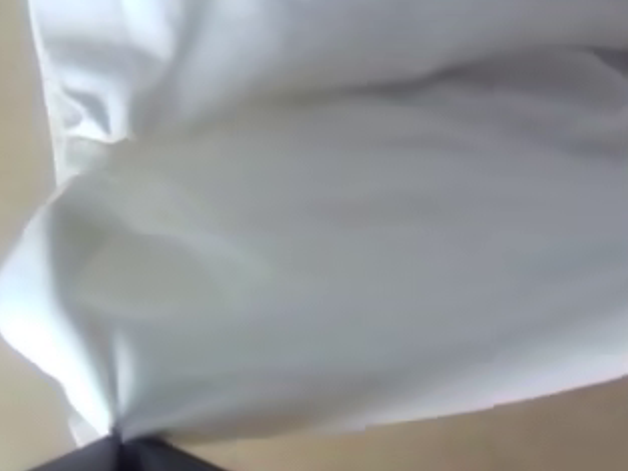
Input: Quick one: depth of pixel (530, 79)?
A: 17.7 cm B: 26.8 cm
Output: B: 26.8 cm
Input: Give the depth of pixel (324, 101) relative to the camera.
A: 46.5 cm B: 89.9 cm C: 24.1 cm
Output: C: 24.1 cm
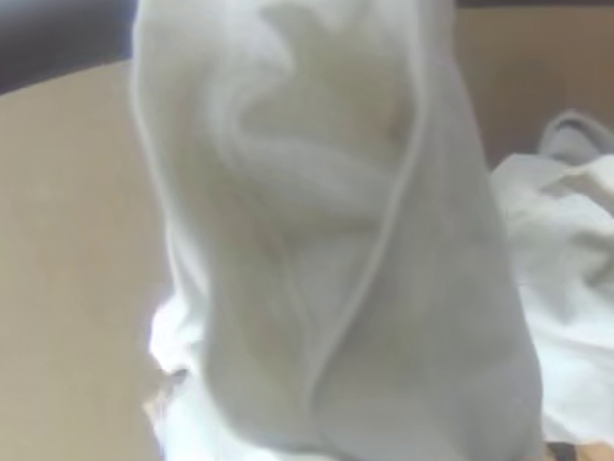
Input: Quick one: depth of pixel (389, 195)?
A: 12.9 cm B: 22.5 cm
Output: A: 12.9 cm
Input: Give the depth of pixel (227, 128) relative to the camera.
A: 13.9 cm B: 23.6 cm
Output: A: 13.9 cm
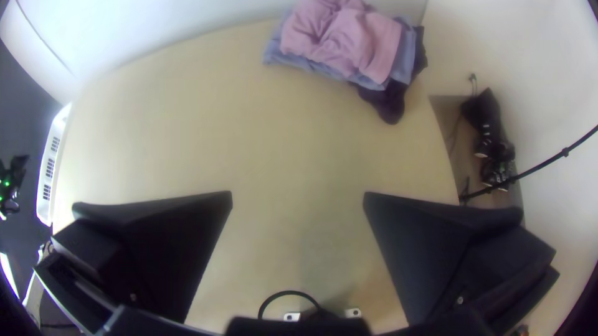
Input: Quick one: depth of pixel (334, 112)?
A: 17.5 cm B: 37.7 cm
Output: B: 37.7 cm
Input: Give the depth of pixel (336, 92) relative to the camera.
A: 25.2 cm B: 39.4 cm
Output: B: 39.4 cm
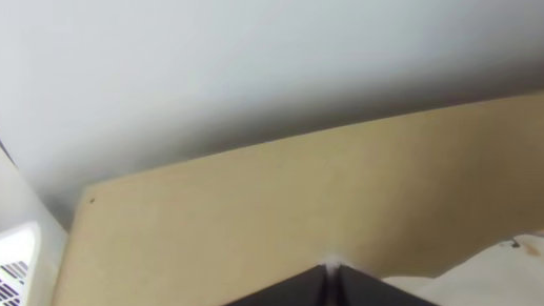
Input: Quick one: depth of pixel (304, 97)?
A: 14.1 cm B: 113.6 cm C: 56.6 cm D: 28.3 cm
Output: C: 56.6 cm
Input: Give the depth of pixel (307, 136) relative to the camera.
A: 52.0 cm B: 36.3 cm C: 106.5 cm D: 74.4 cm
Output: B: 36.3 cm
